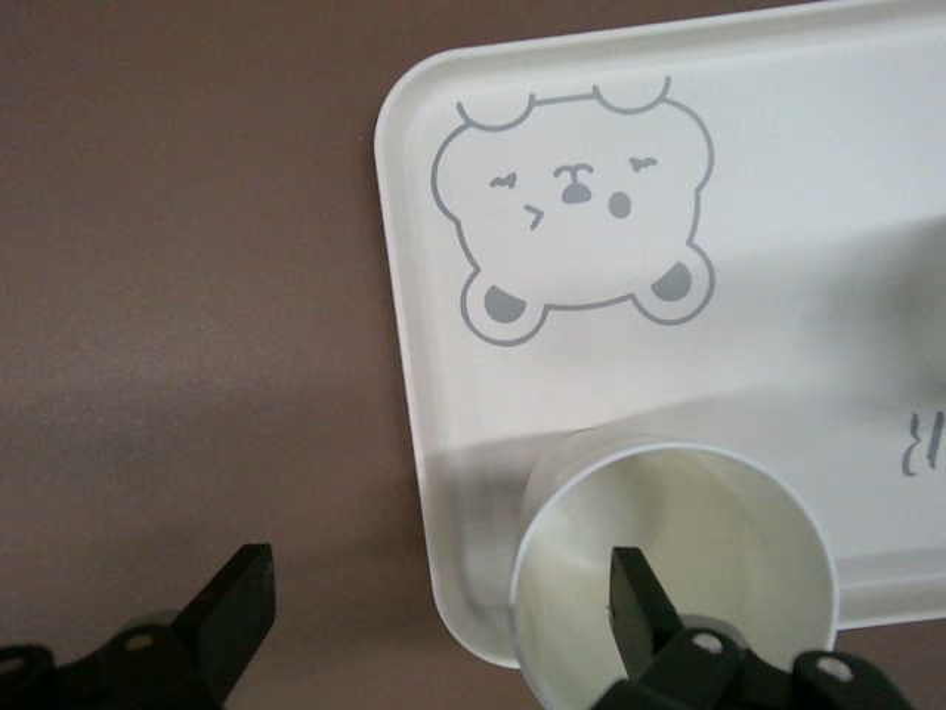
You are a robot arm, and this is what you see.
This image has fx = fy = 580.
1. how much further forward from the gripper tips to the cup
[centimeters] Just the number.
2.0
2. In the end effector frame, what up/down move lines me up with the tray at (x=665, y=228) in centimeters? Just the number. Use signs: + is down.
-10.7
3. Along the gripper's pointing direction, would the tray lie beyond a 2.4 cm advance? (Y/N)
Y
4. From the jaws, how far left or right is the cup in centimeters? Just the number. Use signs: + is left.
-9.3
5. Operator check: the tray left or right of TCP?
right
